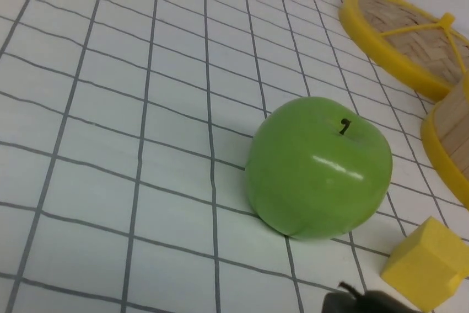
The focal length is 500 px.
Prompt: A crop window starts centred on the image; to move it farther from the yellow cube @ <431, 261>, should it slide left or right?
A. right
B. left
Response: B.

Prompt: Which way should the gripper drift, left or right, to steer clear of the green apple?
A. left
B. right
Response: A.

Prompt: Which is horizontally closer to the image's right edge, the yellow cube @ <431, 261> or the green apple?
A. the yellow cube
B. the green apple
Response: A.

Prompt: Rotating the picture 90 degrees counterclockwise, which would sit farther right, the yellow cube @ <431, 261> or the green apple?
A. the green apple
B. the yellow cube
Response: B.

